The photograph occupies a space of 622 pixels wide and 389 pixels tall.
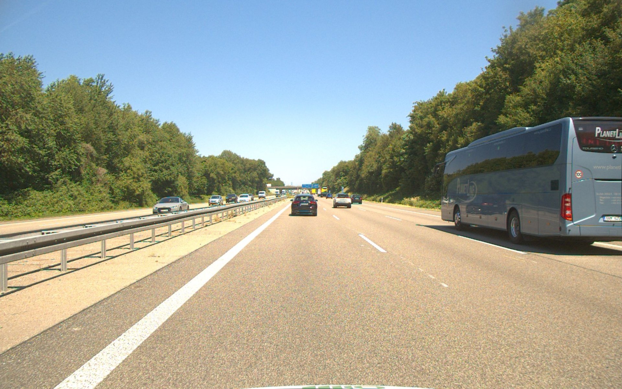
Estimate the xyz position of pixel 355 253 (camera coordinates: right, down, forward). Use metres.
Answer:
(0.98, 1.47, 12.93)

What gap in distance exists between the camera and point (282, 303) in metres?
7.08

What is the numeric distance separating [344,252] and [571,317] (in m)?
7.19

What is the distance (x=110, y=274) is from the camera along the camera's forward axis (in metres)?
9.27

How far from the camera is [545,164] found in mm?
14693

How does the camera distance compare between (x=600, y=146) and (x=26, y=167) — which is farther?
(x=26, y=167)

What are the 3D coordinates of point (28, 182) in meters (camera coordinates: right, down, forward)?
(-31.83, -0.99, 57.76)

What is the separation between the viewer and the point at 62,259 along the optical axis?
37.6 feet

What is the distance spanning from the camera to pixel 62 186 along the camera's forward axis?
204 ft

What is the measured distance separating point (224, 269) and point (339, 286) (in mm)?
2778

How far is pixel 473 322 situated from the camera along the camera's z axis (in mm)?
6087

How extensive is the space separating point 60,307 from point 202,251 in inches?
250

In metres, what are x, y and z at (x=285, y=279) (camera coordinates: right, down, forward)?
(-0.51, 1.44, 8.94)

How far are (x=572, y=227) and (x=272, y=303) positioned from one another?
938cm

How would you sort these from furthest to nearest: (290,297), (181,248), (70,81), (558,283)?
(70,81) > (181,248) > (558,283) > (290,297)

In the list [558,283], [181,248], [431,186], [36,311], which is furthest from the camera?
[431,186]

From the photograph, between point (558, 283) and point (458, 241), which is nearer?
point (558, 283)

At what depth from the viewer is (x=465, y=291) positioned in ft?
26.5

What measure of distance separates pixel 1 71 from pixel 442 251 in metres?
51.1

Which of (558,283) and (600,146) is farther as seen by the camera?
(600,146)

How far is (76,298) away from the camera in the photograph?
7.25m

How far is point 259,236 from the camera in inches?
689

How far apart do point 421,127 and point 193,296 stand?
71979mm
